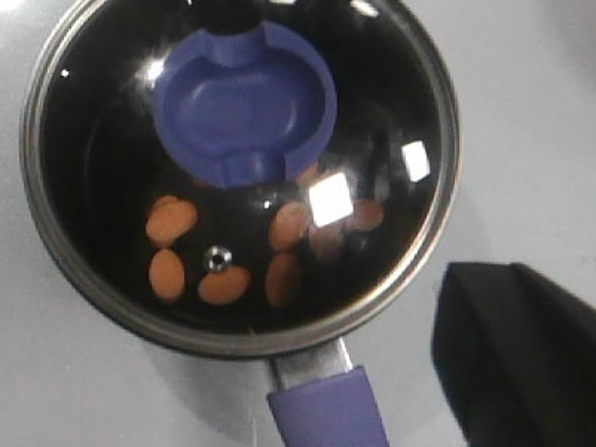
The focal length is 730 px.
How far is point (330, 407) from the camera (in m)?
0.270
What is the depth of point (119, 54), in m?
0.297
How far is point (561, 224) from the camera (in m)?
0.361
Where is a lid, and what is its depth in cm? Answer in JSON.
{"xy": [240, 141], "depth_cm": 24.2}
